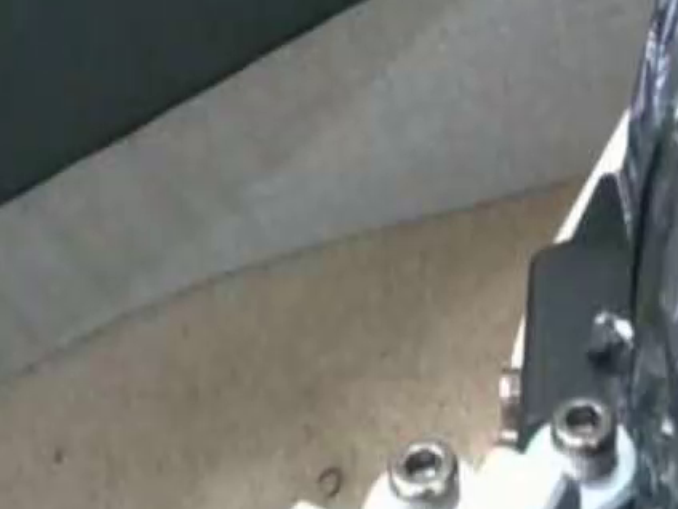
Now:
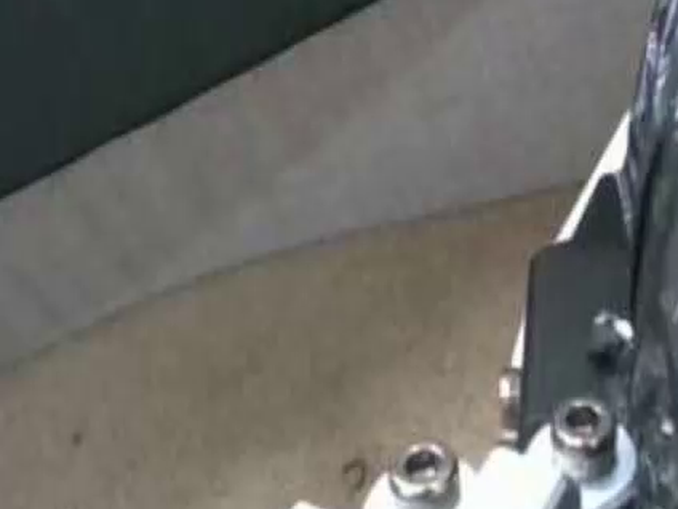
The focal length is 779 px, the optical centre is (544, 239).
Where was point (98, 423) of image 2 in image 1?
[78, 440]
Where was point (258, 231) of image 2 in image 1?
[234, 244]
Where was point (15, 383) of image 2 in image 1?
out of view
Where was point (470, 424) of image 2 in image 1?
[446, 431]
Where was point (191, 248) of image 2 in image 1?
[167, 264]
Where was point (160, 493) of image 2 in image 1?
[140, 508]
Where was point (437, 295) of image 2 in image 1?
[412, 301]
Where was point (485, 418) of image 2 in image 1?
[463, 425]
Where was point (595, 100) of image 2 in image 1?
[563, 102]
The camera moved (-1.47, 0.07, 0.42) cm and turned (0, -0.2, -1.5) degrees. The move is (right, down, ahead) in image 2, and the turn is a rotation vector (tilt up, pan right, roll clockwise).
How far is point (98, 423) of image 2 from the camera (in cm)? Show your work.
Same point in image 1: (78, 440)
Lens distortion: small, but non-square pixels can throw off triangulation
Depth by eye ≈ 48.3 cm
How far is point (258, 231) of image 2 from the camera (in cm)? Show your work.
Same point in image 1: (234, 244)
Lens distortion: small
With the camera's turn undone = (234, 244) rotated by (0, 0.2, 1.5) degrees = (237, 236)
Disparity in x = 237 − 258 = -21 px
Pixels from centre = 237 − 544 = -307 px
Depth = (focal length × move right − pixels from centre × move ahead) / disparity = (779 × (-1.47) − (-307) × 0.42) / (-21) = (-1145.13 − (-128.94)) / (-21) = -1016.19 / (-21) = 48.4 cm
